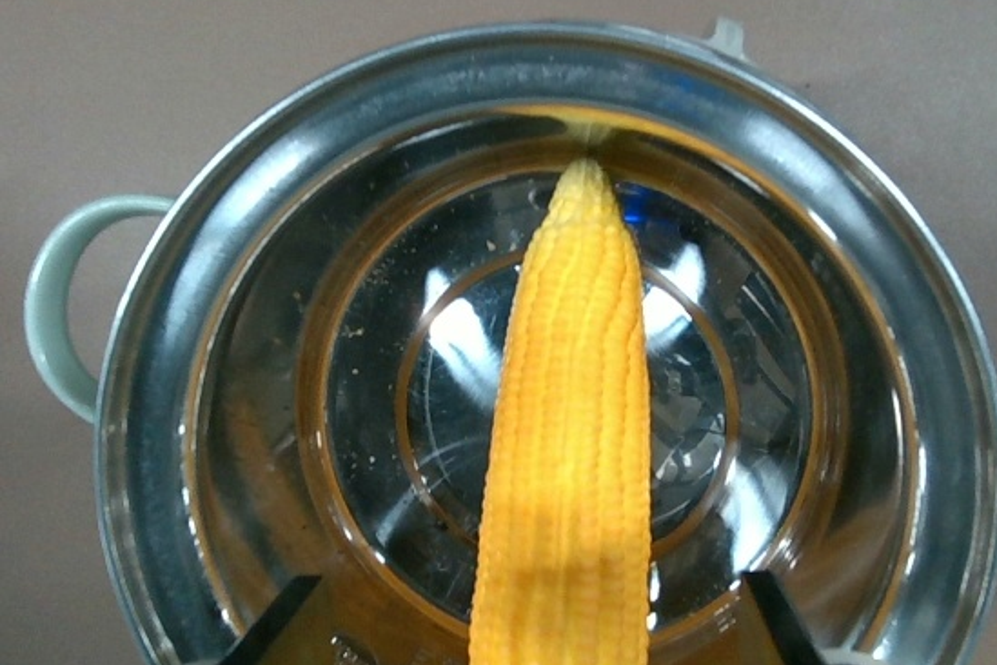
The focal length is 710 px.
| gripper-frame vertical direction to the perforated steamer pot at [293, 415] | up |
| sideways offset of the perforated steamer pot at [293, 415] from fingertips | left 8.6 cm |
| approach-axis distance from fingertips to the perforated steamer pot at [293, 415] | 7.4 cm |
